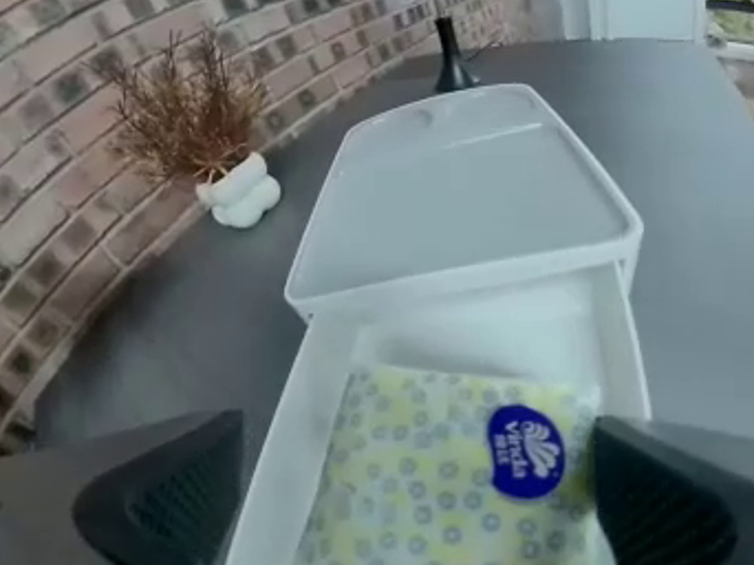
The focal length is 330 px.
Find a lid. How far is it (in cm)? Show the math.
Location: (461, 190)
Edges: (312, 215), (599, 167)
Size in pixels = √((599 − 312)² + (215 − 167)²) = 291 px
True size ≈ 19.4 cm
Depth = focal length × true size / size in pixels = 330 × 19.4 / 291 = 22.0 cm
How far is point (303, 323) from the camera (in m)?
0.28
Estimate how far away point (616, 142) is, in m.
0.33
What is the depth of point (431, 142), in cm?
26.3
